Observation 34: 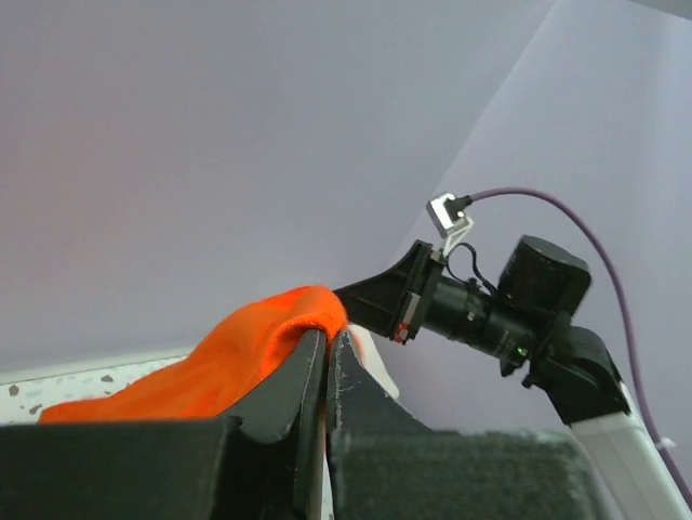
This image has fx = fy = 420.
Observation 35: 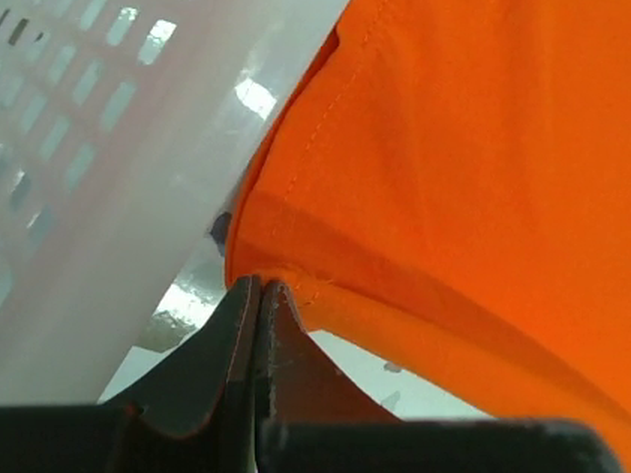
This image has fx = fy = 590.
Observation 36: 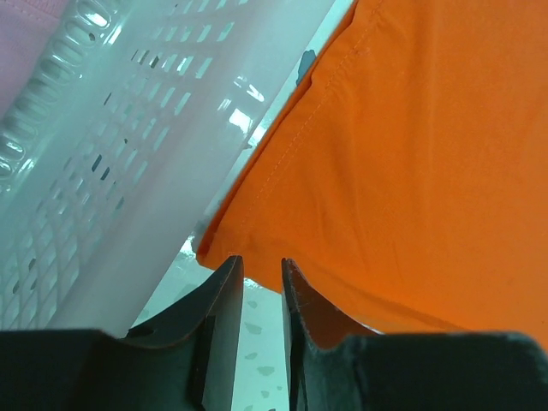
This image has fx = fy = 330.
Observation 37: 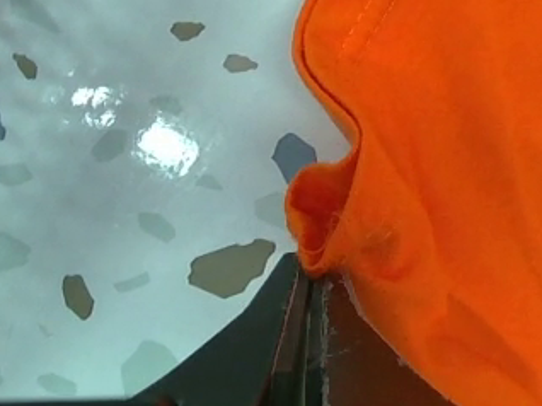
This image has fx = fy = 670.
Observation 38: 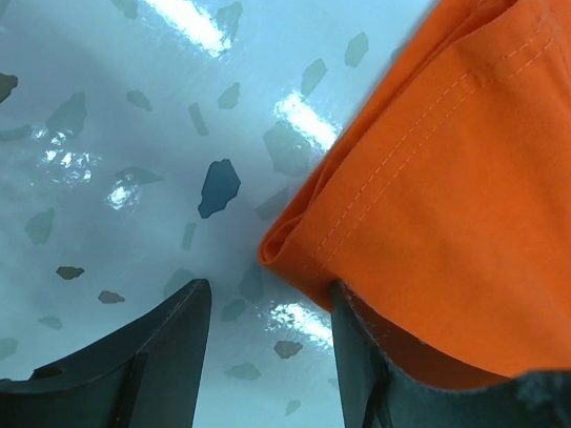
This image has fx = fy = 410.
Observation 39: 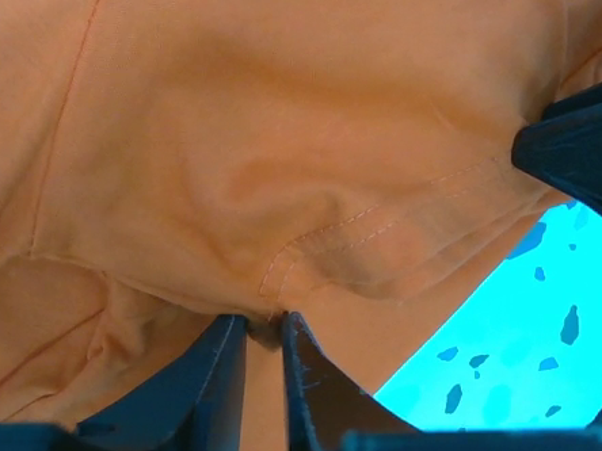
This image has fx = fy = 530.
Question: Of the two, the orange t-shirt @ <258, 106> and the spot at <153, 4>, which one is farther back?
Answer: orange t-shirt @ <258, 106>

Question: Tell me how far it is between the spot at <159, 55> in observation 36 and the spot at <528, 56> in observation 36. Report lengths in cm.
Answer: 26.9

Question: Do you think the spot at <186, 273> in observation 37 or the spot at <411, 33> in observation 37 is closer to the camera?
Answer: spot at <411, 33> in observation 37

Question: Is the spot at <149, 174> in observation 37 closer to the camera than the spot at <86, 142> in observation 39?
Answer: no

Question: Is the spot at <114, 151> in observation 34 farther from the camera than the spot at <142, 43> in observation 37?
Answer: yes

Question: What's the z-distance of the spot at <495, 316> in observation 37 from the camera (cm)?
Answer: 19.0

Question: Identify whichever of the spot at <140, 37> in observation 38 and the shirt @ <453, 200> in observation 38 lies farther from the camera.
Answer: shirt @ <453, 200> in observation 38

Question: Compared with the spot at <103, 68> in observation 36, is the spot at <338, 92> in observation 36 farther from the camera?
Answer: yes

